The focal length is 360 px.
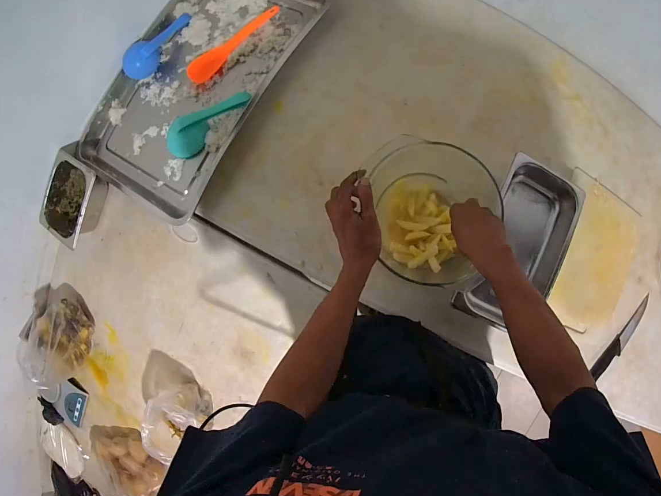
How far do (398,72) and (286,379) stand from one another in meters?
0.630

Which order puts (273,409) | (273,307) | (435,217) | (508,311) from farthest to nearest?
1. (273,307)
2. (435,217)
3. (508,311)
4. (273,409)

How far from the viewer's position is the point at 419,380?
1.452 feet

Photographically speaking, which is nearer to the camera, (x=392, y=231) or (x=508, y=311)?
(x=508, y=311)

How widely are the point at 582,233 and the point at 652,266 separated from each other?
254 mm

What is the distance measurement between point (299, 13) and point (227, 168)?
15.36 inches

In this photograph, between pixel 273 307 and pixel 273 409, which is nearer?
pixel 273 409

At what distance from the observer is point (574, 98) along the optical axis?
62.4 cm

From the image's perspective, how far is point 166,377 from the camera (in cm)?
71.2

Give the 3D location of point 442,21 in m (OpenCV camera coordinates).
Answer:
(0.230, -0.517, 0.656)

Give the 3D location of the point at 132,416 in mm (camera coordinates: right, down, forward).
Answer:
(-520, 412, 725)

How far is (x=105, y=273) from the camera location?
0.729m

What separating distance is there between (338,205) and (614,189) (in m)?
0.651

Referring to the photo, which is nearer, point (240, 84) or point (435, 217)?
point (435, 217)

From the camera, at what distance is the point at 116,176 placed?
2.314ft

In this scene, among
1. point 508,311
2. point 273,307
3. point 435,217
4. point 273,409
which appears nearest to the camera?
point 273,409

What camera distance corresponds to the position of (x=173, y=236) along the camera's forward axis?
0.702m

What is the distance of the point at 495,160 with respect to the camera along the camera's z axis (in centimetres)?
66.6

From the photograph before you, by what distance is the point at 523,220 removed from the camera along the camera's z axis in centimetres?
64.3

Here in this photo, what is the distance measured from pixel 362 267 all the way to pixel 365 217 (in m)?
0.072

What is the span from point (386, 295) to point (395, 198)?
0.591ft

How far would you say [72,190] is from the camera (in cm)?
70.4

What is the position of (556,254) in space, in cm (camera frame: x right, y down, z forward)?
(45.4, 1.3, 61.5)
